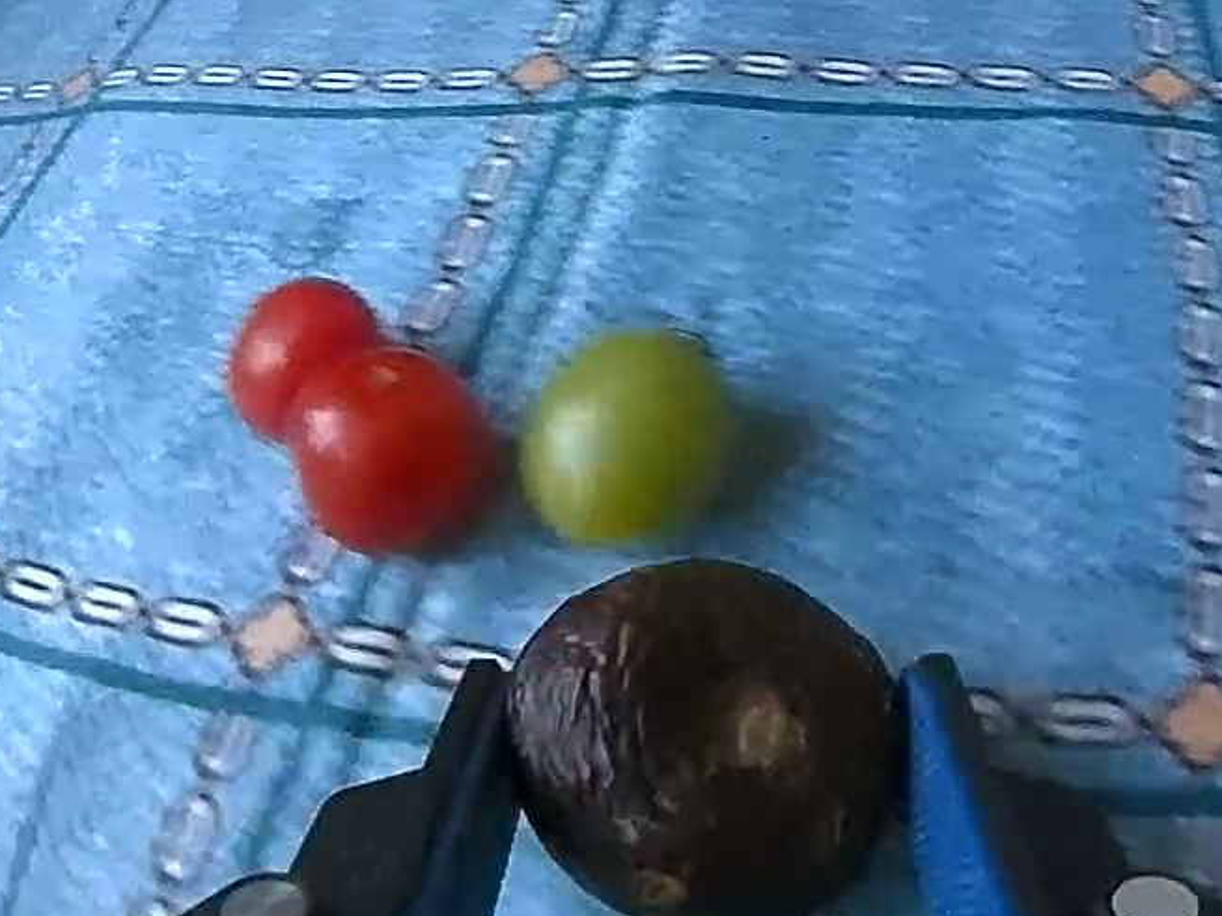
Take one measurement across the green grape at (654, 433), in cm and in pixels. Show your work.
Actual span ≈ 2.9 cm
Edge pixels: (517, 456), (738, 419)
Apparent span = √((738 − 517)² + (456 − 419)²) = 224 px
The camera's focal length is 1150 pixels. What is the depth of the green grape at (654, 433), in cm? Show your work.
Distance = focal length × actual span / apparent span = 1150 × 2.9 / 224 = 14.9 cm
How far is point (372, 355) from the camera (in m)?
0.15
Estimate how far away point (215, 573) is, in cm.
16.0
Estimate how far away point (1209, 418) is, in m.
0.16
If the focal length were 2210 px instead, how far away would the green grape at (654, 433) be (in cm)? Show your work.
Distance = focal length × actual span / apparent span = 2210 × 2.9 / 224 = 28.6 cm
